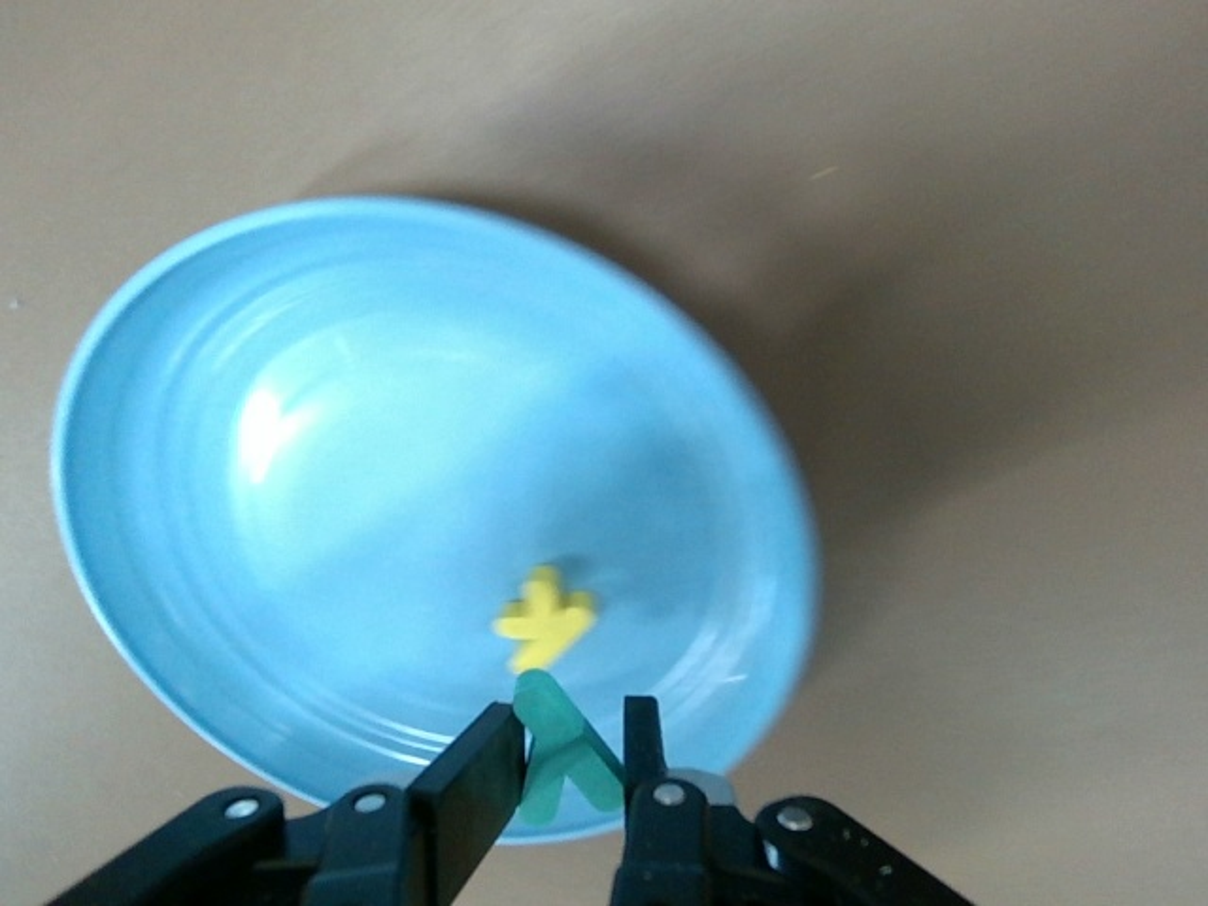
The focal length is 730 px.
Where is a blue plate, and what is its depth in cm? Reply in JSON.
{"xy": [350, 410], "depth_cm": 19.0}
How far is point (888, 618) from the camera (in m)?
0.209
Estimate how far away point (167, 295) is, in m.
0.166
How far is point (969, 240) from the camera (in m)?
0.162
